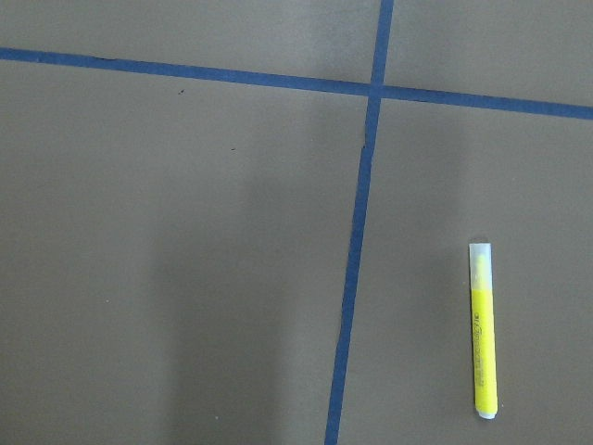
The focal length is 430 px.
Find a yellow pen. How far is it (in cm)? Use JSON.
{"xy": [480, 252], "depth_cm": 33.6}
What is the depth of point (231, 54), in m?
0.358
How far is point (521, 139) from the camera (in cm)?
34.0
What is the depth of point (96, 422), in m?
0.355
